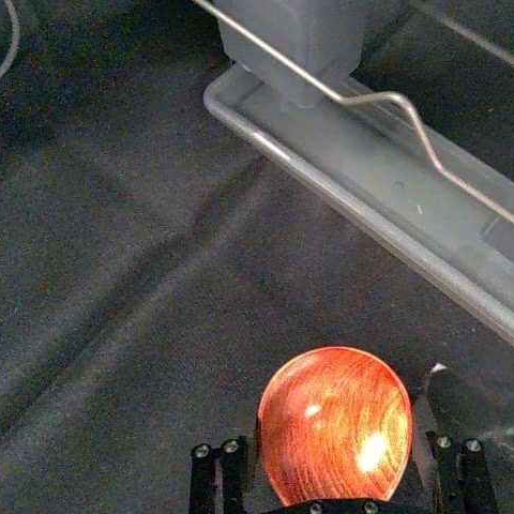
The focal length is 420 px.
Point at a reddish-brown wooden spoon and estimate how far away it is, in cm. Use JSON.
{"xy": [334, 412], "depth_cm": 16.5}
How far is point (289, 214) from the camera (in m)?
0.226
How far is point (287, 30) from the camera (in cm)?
16.4
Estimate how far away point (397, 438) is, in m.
0.158
